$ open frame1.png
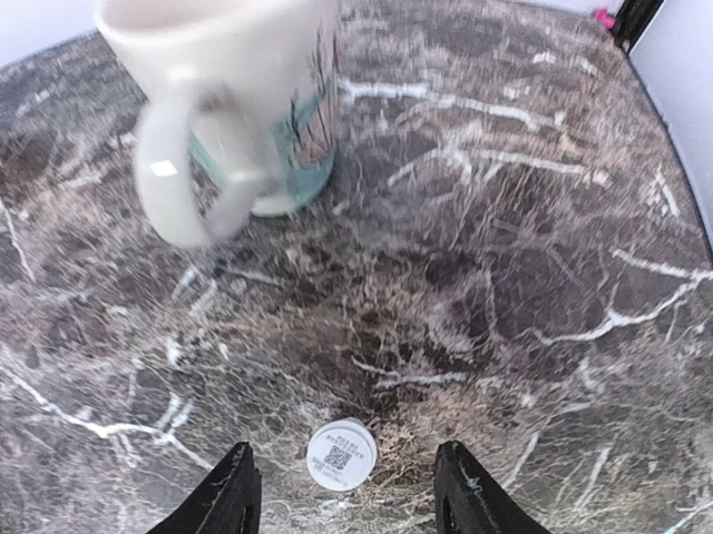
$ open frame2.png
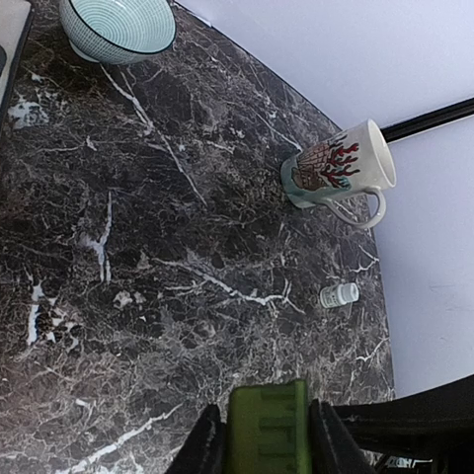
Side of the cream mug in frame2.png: right.
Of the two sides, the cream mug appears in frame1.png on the left.
